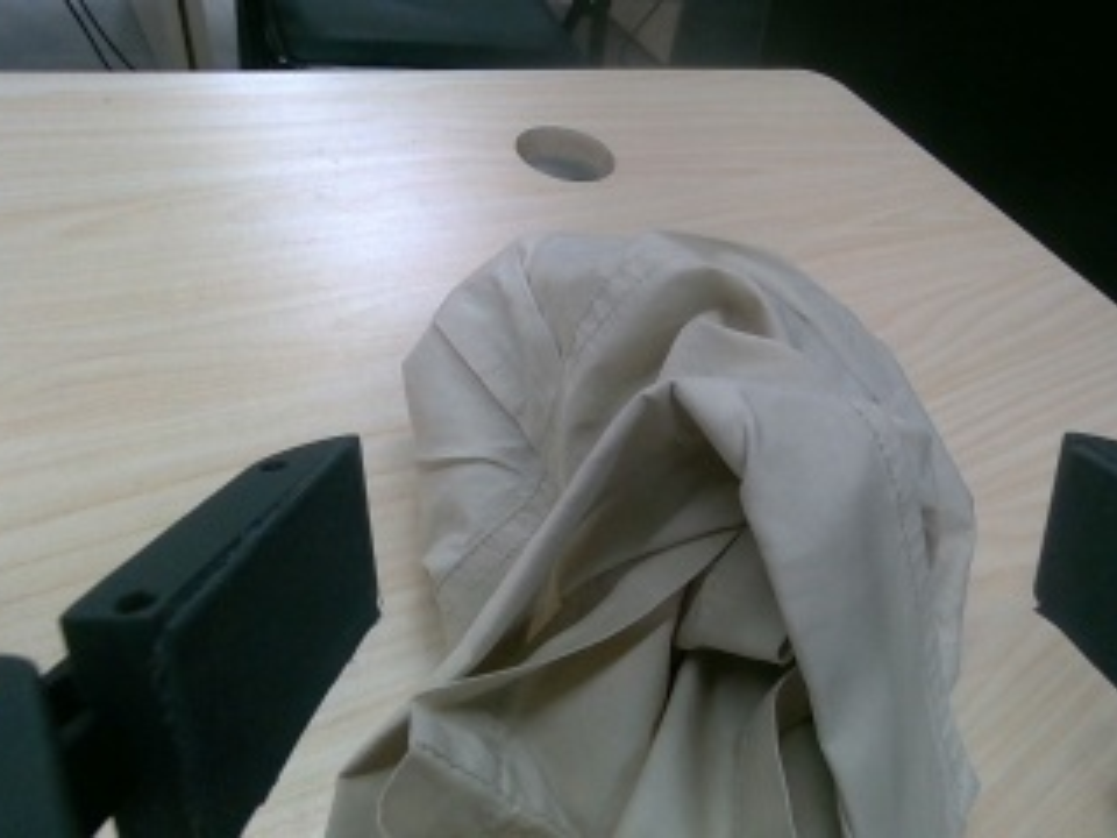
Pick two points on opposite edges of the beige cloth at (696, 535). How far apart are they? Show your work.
Real span ≈ 13.3 cm
Opposite edges: (424, 535), (972, 535)
Span in the image = 972 - 424 = 548 px
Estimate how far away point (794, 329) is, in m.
0.139
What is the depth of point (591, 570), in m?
0.128
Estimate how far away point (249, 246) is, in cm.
27.6
